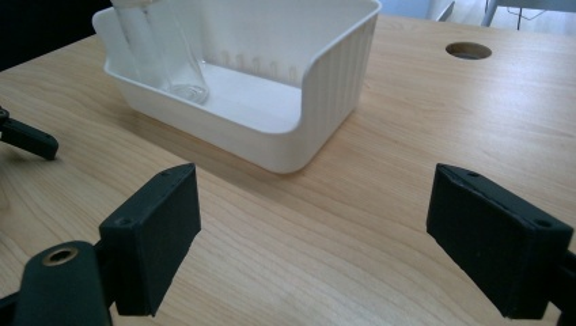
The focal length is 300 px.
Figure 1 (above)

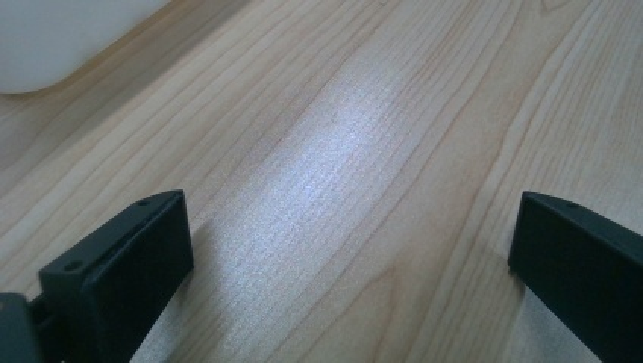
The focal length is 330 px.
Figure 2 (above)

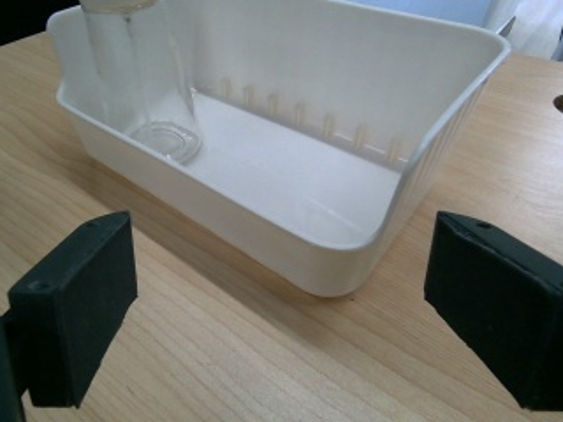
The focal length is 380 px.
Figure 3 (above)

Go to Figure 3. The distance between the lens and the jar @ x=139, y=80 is 22 cm.
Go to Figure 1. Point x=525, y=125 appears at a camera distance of 25 cm.
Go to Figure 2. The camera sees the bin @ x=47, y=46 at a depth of 11 cm.
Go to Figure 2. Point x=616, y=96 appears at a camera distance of 12 cm.
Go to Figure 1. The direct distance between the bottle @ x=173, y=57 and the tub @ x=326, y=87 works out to 16 cm.
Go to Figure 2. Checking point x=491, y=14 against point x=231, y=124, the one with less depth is point x=231, y=124.
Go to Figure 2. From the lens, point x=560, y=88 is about 13 cm away.
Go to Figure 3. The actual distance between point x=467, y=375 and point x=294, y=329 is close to 7 cm.
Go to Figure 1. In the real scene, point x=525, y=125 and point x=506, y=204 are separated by 24 cm, point to point.
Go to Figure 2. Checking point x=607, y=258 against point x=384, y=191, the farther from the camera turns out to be point x=384, y=191.
